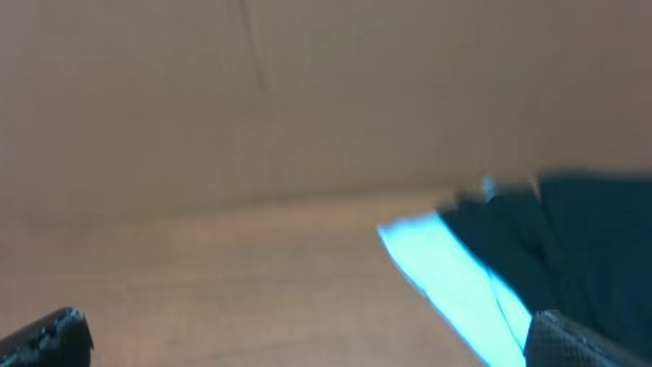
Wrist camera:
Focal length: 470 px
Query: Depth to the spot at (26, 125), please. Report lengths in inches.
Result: 25.4
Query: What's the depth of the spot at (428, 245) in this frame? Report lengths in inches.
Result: 23.6
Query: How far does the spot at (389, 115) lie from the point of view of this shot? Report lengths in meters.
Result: 0.651
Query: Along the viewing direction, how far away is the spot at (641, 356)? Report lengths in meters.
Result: 0.427
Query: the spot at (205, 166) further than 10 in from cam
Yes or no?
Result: Yes.
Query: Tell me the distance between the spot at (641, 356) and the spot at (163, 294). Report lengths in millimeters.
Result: 509
